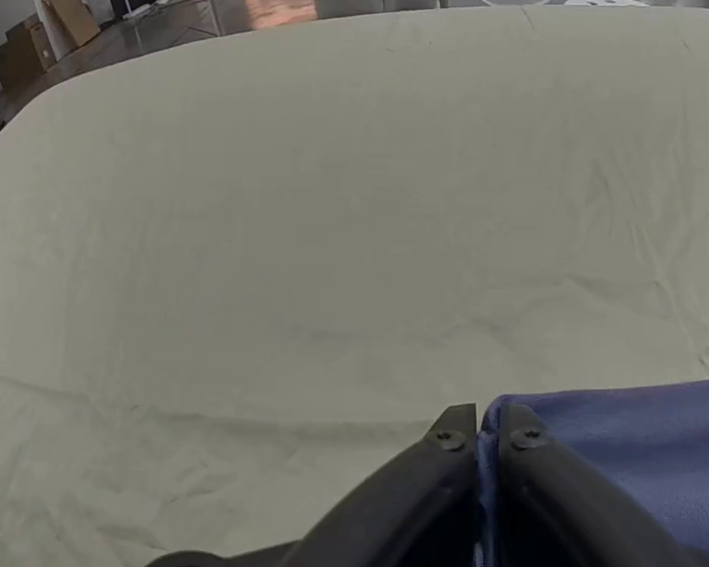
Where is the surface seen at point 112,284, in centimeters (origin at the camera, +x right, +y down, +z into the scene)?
(-19.1, 0.7, 31.1)

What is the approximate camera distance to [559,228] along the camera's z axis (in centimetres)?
24.7

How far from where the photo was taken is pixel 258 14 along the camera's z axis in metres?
2.915

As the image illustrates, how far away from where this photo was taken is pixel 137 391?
247mm

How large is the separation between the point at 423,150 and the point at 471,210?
82 mm

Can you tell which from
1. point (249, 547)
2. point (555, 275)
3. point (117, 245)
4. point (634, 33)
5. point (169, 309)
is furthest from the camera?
point (634, 33)

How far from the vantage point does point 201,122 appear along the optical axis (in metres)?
0.446

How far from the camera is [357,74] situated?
1.451ft

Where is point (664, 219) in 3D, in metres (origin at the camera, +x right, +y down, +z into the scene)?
(0.202, -0.039, 0.229)

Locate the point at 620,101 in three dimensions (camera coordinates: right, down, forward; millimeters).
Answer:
(243, -170, 321)

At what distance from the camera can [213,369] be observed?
245 millimetres

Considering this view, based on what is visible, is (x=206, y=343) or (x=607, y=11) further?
(x=607, y=11)

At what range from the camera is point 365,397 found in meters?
0.213

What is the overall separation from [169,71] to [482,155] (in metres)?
0.542

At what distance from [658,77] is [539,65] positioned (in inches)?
5.39

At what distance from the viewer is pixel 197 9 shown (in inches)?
142.87

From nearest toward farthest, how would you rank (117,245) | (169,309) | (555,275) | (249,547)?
1. (249,547)
2. (555,275)
3. (169,309)
4. (117,245)

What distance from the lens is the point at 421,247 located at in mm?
265

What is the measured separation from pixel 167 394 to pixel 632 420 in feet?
0.777

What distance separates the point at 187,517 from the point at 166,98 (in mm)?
506

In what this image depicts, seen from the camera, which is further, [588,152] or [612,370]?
[588,152]

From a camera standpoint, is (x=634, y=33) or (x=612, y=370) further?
(x=634, y=33)

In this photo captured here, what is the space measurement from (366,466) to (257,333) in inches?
3.99
